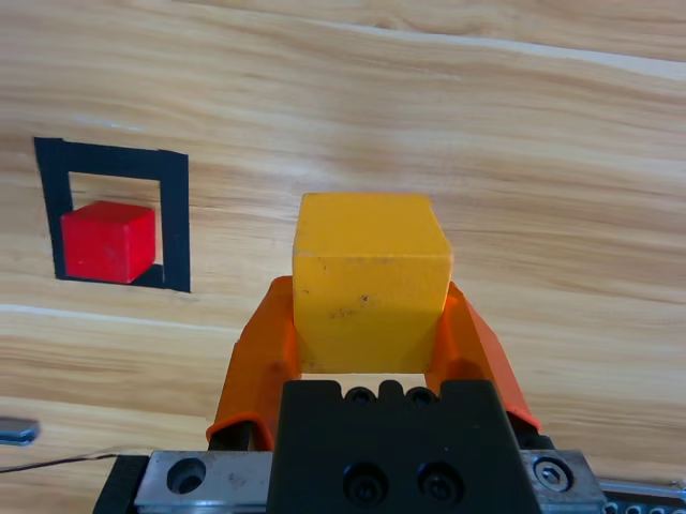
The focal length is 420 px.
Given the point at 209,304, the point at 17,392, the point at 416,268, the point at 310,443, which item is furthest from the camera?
the point at 17,392

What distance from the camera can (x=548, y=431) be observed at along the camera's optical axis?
0.36 meters

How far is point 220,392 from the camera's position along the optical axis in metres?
0.35

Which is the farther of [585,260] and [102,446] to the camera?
[102,446]

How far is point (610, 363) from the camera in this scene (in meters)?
0.33

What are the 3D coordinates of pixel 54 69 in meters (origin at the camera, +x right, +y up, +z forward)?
(-0.179, 0.122, 0.257)

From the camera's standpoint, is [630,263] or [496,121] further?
[630,263]

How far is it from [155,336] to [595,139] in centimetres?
34.4

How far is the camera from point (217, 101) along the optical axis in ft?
0.86

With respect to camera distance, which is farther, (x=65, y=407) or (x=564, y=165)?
(x=65, y=407)

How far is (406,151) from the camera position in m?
0.27

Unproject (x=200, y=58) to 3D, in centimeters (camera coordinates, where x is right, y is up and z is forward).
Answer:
(-8.6, 12.6, 25.3)

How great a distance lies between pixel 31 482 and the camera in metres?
0.39

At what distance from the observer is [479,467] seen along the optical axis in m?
0.07

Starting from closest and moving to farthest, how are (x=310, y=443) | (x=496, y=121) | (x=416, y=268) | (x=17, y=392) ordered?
(x=310, y=443), (x=416, y=268), (x=496, y=121), (x=17, y=392)

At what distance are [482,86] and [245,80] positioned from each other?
0.478 ft

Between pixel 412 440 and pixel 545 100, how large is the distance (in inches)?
10.12

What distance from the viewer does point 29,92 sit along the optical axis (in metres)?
0.26

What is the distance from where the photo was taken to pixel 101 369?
13.49 inches

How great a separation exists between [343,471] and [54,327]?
348 mm

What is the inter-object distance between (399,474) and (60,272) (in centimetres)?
33.0

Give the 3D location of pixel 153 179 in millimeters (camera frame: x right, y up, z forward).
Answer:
(-128, 58, 282)

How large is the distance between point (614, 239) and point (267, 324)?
27.9 centimetres
